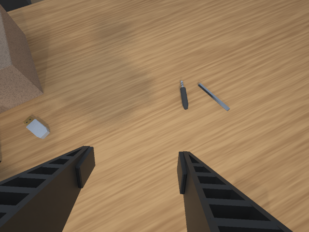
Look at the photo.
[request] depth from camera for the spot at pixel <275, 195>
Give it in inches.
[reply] 7.2 in.
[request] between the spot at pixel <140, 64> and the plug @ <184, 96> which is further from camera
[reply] The spot at pixel <140, 64>.
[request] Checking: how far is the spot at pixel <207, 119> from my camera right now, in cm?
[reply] 23.0 cm.
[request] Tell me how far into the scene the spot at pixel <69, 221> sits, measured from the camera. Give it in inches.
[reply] 7.3 in.
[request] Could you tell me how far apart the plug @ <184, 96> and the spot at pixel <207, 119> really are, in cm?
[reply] 4.4 cm.
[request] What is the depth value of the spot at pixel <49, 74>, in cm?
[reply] 28.9 cm.
